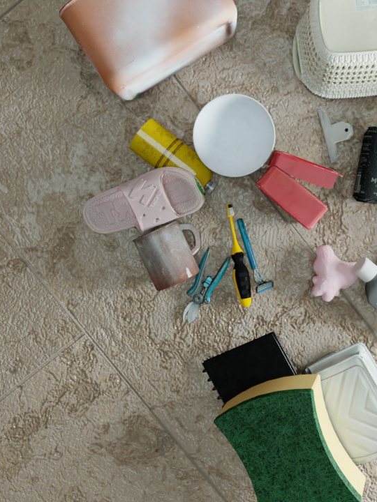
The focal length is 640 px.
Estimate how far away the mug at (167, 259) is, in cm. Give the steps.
Opposite edges: (143, 265), (200, 239)
Real size ~ 11.4 cm
Size in pixels = sqrt((200 - 143)**2 + (265 - 239)**2) = 63 px
Distance = focal length * real size / size in pixels = 640 * 11.4 / 63 = 115.8 cm
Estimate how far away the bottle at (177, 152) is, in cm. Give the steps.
Opposite edges: (137, 131), (213, 188)
Real size ~ 17.2 cm
Size in pixels = sqrt((213 - 137)**2 + (188 - 131)**2) = 95 px
Distance = focal length * real size / size in pixels = 640 * 17.2 / 95 = 115.9 cm
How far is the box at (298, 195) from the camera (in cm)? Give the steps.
Opposite edges: (261, 176), (327, 210)
Real size ~ 13.0 cm
Size in pixels = sqrt((327 - 261)**2 + (210 - 176)**2) = 74 px
Distance = focal length * real size / size in pixels = 640 * 13.0 / 74 = 112.4 cm
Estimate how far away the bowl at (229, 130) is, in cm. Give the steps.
Opposite edges: (234, 93), (234, 177)
Real size ~ 15.2 cm
Size in pixels = 177 - 93 = 84 px
Distance = focal length * real size / size in pixels = 640 * 15.2 / 84 = 115.8 cm
